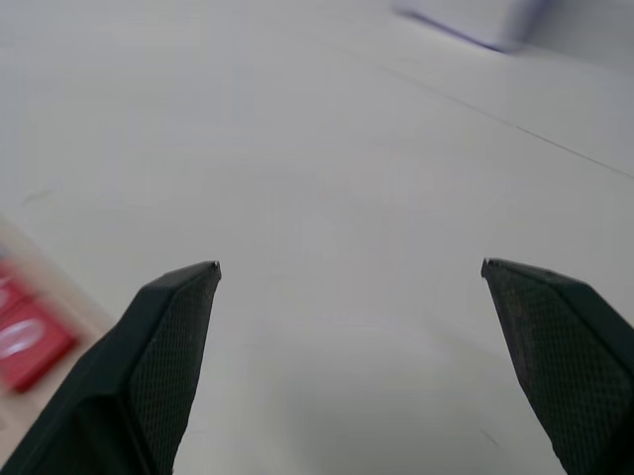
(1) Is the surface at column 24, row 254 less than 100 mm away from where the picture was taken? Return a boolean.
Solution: False
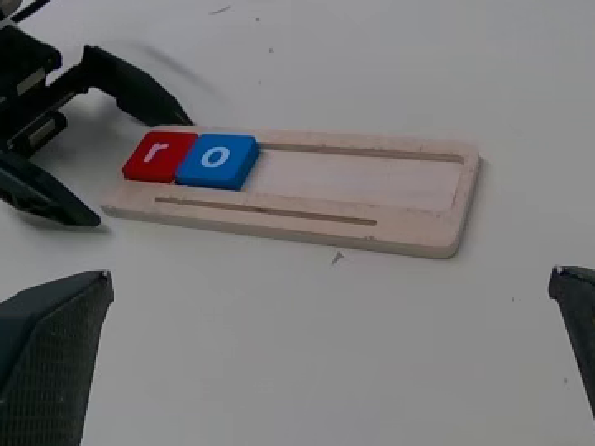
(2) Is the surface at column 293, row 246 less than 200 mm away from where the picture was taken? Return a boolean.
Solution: False
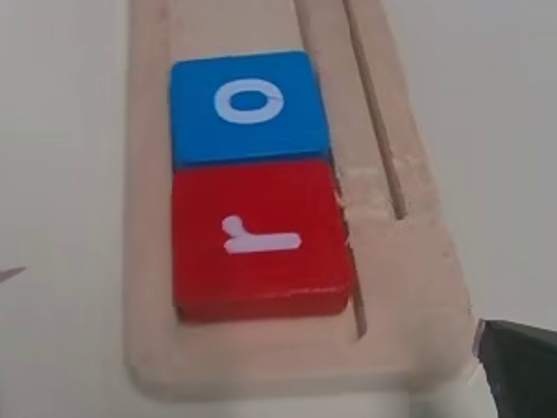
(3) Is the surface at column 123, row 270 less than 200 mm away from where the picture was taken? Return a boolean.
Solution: True
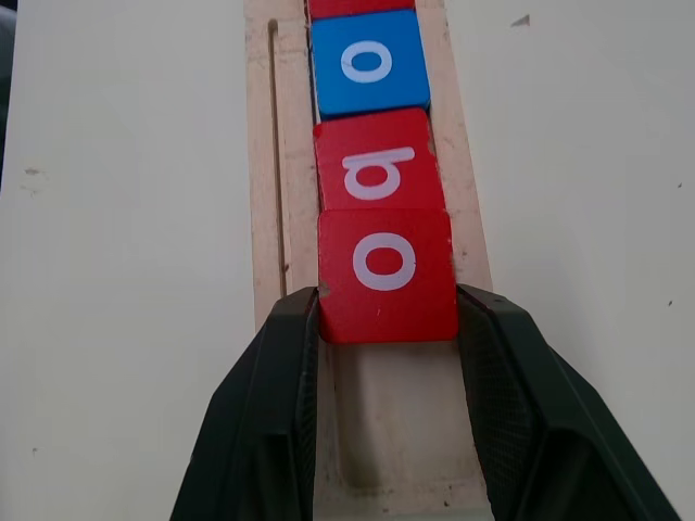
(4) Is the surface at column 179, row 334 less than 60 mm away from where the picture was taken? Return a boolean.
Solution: False
